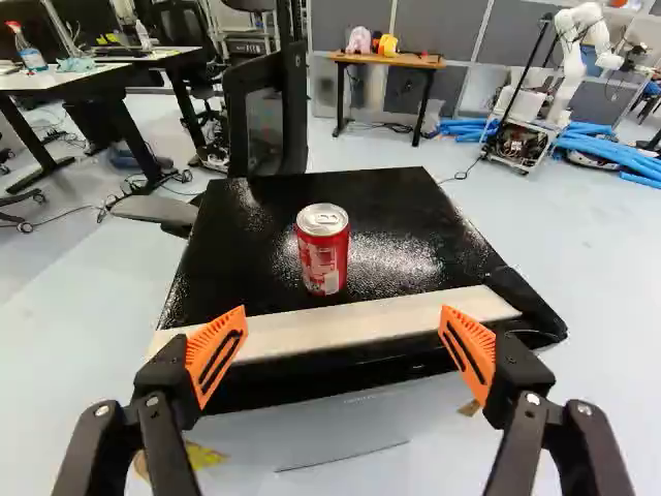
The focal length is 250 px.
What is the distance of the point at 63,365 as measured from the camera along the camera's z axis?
98.3 centimetres

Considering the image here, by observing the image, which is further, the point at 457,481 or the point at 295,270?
the point at 457,481

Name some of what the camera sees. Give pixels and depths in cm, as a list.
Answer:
- pale strip [362,322]: 29.1 cm

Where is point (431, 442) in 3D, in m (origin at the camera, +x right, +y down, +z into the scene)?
(0.322, 0.653, 0.870)

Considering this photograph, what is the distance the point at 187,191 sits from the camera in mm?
1899

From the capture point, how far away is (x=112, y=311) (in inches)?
46.00

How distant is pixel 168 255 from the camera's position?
4.706ft

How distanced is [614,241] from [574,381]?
1311 mm

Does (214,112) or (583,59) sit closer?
(583,59)

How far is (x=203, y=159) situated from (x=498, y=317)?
2409 mm

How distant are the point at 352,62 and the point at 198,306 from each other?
2802 millimetres

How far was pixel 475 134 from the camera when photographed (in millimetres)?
2736

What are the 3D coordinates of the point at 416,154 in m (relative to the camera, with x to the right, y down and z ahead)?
(0.798, -1.095, 2.580)

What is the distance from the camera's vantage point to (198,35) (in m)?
1.99

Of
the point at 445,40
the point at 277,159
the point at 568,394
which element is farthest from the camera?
the point at 445,40

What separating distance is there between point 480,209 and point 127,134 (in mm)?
2541

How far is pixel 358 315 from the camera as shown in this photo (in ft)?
0.98

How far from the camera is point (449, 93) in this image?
269.6 centimetres
